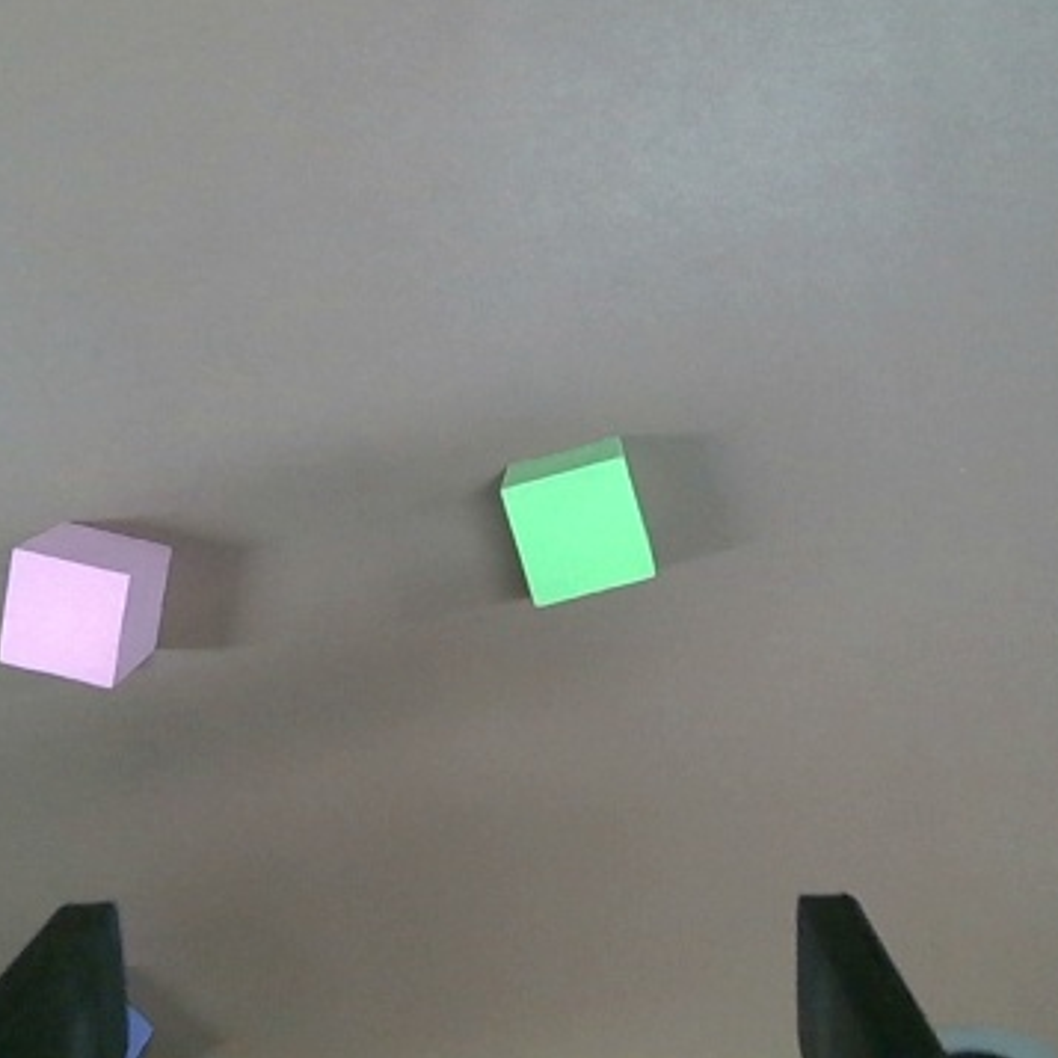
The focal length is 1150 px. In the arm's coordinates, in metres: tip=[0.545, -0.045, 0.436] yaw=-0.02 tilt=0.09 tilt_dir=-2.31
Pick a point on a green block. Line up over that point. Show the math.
Green block: at (576, 520)
Spot straight below the gripper: (558, 474)
Gap right in the picture: about 0.008 m
Gap up in the picture: about -0.022 m
Picture right, in the arm's axes = (cos(yaw), sin(yaw)) = (cos(-0.02), sin(-0.02)) = (1.000, -0.020)
Picture up, in the arm's axes = (-sin(yaw), cos(yaw)) = (0.020, 1.000)
Move = gap right * picture right + gap up * picture up = 0.008 * (1.000, -0.020) + (-0.022) * (0.020, 1.000) = (0.008, -0.022) m
Goal = tip + move = (0.545, -0.045) + (0.008, -0.022) = (0.553, -0.067) m
Distance to move = sqrt(0.008^2 + (-0.022)^2) = 0.023 m
Lined up already (within 0.02 m)? 0.023 >= 0.02, so no
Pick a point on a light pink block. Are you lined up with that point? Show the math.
Light pink block: at (81, 617)
Spot straight below the gripper: (558, 474)
Gap right in the picture: about -0.232 m
Gap up in the picture: about -0.069 m
Picture right, in the arm's axes = (cos(yaw), sin(yaw)) = (cos(-0.02), sin(-0.02)) = (1.000, -0.020)
Picture up, in the arm's axes = (-sin(yaw), cos(yaw)) = (0.020, 1.000)
Move = gap right * picture right + gap up * picture up = -0.232 * (1.000, -0.020) + (-0.069) * (0.020, 1.000) = (-0.233, -0.064) m
Goal = tip + move = (0.545, -0.045) + (-0.233, -0.064) = (0.312, -0.109) m
Distance to move = sqrt((-0.233)^2 + (-0.064)^2) = 0.242 m
Lined up (within 0.02 m)? 0.242 >= 0.02, so no
